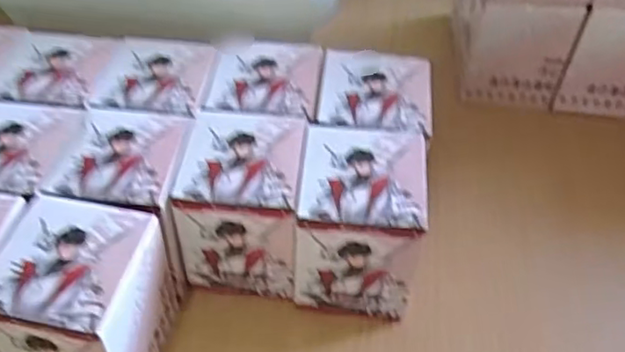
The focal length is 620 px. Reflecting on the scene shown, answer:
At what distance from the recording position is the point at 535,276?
498mm

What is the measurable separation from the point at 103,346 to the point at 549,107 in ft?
1.597

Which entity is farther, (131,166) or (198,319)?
(198,319)

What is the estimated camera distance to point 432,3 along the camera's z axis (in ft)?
2.530

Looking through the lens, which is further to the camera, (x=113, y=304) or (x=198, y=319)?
(x=198, y=319)

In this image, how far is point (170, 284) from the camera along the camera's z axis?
16.93 inches

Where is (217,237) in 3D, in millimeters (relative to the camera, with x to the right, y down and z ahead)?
(-64, 41, 416)

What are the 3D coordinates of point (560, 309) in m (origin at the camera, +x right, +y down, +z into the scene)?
(0.185, 0.100, 0.476)

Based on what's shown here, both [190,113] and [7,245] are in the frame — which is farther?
[190,113]

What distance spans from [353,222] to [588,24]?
1.078ft

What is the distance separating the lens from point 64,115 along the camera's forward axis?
0.440 m

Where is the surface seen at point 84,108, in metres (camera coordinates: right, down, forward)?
(-0.167, -0.049, 0.447)

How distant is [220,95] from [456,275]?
23.0 cm

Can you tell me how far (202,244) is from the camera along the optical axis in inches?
16.71

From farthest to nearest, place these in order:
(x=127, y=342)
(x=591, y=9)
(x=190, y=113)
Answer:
(x=591, y=9) > (x=190, y=113) > (x=127, y=342)

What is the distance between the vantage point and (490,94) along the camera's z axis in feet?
2.055

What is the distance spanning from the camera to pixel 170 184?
39.6cm

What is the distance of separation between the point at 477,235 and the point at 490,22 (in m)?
0.193

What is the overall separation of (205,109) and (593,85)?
381mm

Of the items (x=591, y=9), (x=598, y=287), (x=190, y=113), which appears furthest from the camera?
(x=591, y=9)

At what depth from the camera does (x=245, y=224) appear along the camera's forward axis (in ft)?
1.324

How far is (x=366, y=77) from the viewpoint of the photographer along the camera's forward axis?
1.556ft

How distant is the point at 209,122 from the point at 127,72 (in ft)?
0.290
